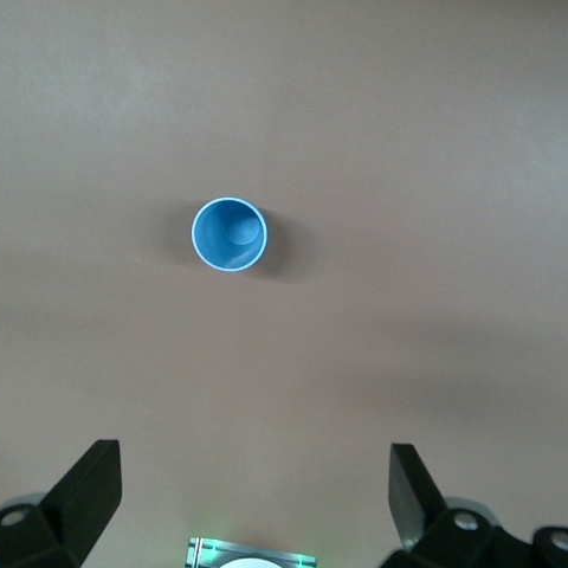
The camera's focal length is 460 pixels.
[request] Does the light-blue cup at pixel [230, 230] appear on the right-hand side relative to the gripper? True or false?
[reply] False
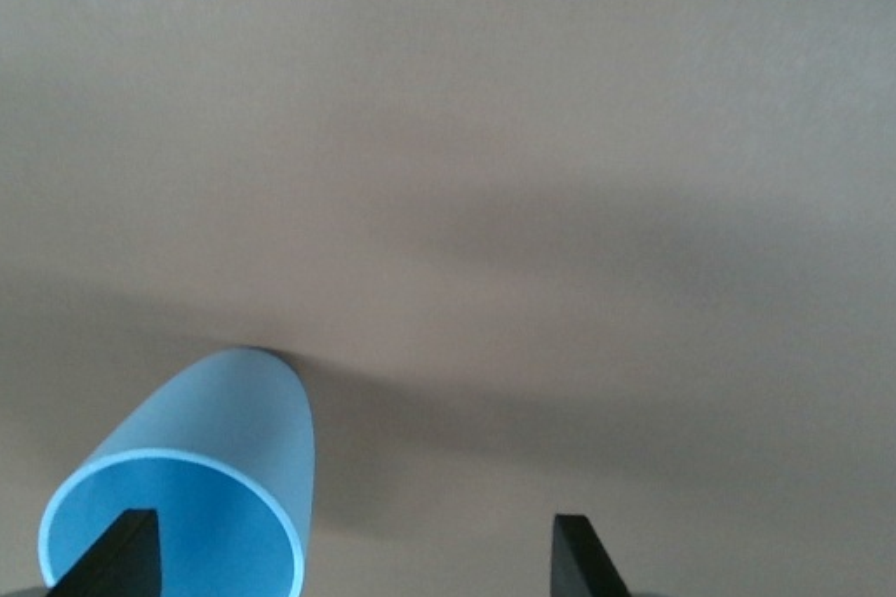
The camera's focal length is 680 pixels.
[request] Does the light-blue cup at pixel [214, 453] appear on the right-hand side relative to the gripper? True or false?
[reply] False
